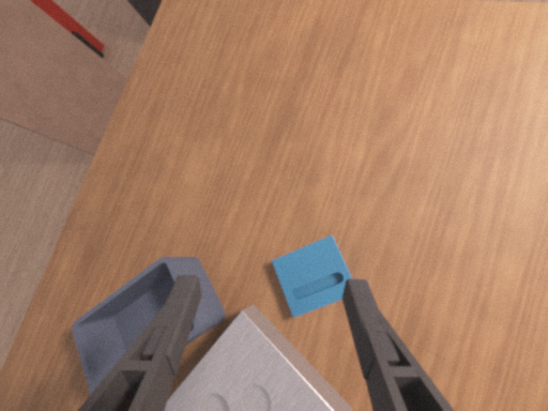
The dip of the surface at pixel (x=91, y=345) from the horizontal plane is 90°.
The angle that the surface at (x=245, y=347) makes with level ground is 0°.
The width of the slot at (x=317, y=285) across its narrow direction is 11 millimetres.
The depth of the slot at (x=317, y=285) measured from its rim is 8 millimetres.
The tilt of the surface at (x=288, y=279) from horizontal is 0°.
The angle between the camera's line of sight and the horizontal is 71°.
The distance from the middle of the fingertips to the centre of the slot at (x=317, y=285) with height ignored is 16 millimetres.
